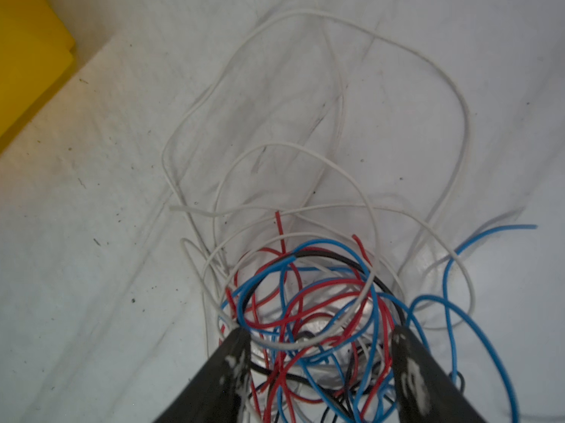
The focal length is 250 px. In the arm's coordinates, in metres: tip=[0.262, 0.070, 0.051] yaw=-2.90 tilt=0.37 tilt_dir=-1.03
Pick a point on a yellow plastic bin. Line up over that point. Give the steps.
Yellow plastic bin: pixel (18, 40)
Where the gripper would land: (328, 301)
Offset right in the image ≈ -0.116 m
Offset up in the image ≈ 0.104 m
Image right, in the arm's axes = (cos(yaw), sin(yaw)) = (cos(-2.90), sin(-2.90)) = (-0.971, -0.239)
Image up, in the arm's axes = (-sin(yaw), cos(yaw)) = (0.239, -0.971)
Move = offset right × image right + offset up × image up = -0.116 × (-0.971, -0.239) + 0.104 × (0.239, -0.971) = (0.137, -0.073) m
Goal = tip + move = (0.262, 0.070) + (0.137, -0.073) = (0.399, -0.003) m
Distance to move = √(0.137² + (-0.073)²) = 0.155 m
Lined up before moving (within 0.02 m)? 0.155 ≥ 0.02, so no
